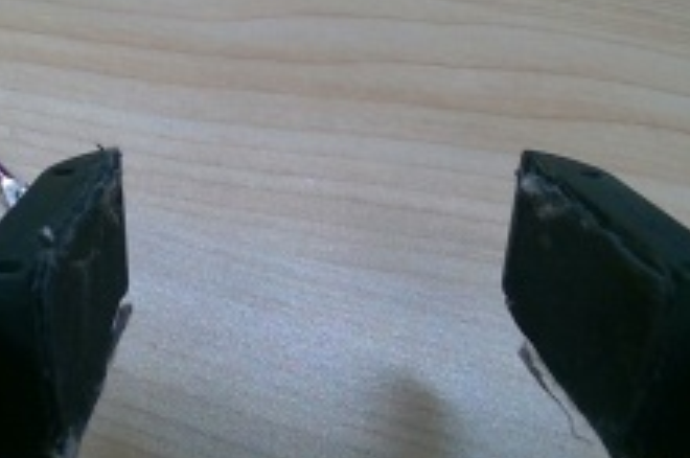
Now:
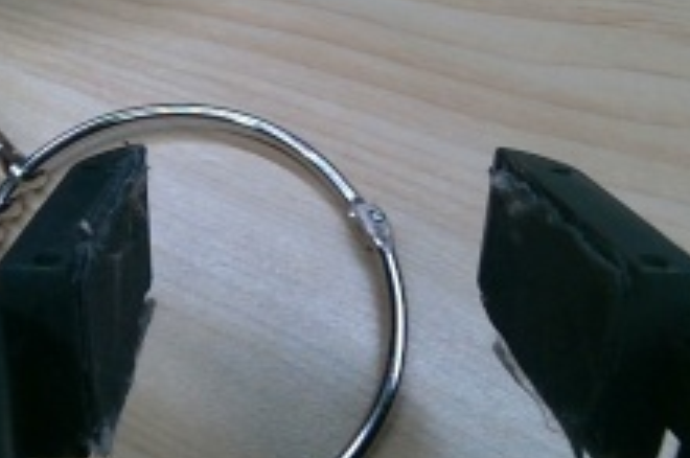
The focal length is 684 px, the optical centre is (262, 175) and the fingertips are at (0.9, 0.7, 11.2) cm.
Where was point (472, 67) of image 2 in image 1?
[152, 33]
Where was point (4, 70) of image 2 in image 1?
out of view
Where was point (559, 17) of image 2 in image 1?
out of view
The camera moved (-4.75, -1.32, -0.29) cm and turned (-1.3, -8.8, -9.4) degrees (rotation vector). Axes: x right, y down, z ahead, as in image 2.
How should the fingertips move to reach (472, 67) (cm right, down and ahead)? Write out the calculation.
In image 1: (152, 33)
Lens distortion: small
Corrected for the turn = (152, 33) rotated by (1.3, 8.8, 9.4) degrees = (283, 11)
Parallax in x = 283 - 472 = -189 px
Pixels from centre = 283 - 262 = 21 px
Depth = (focal length * move right - pixels from centre * move ahead) / parallax = (684 * (-4.75) - 21 * (-0.29)) / (-189) = (-3249 - (-6.09)) / (-189) = -3242.91 / (-189) = 17.2 cm
Right of the camera = (x - centre x) * depth / focal length = (472 - 262) * 17.2 / 684 = 5.3 cm
Down from the camera = (y - centre y) * depth / focal length = (67 - 175) * 17.2 / 684 = -2.7 cm
From the fingertips = (right, down, depth) - fingertips = (5.3, -2.7, 17.2) - (0.9, 0.7, 11.2) = (4.4, -3.4, 6.0) cm
If I closed now, would that point be between the fingertips? no
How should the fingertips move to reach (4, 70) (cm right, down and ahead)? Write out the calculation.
In image 1: out of view, so can't triangulate
Estimated depth ≈ 16.4 cm
Right of the camera = (x - centre x) * depth / focal length = (4 - 262) * 16.4 / 684 = -6.2 cm
Down from the camera = (y - centre y) * depth / focal length = (70 - 175) * 16.4 / 684 = -2.5 cm
From the fingertips = (right, down, depth) - fingertips = (-6.2, -2.5, 16.4) - (0.9, 0.7, 11.2) = (-7.1, -3.2, 5.2) cm
If I closed now, would that point be between the fingertips? no
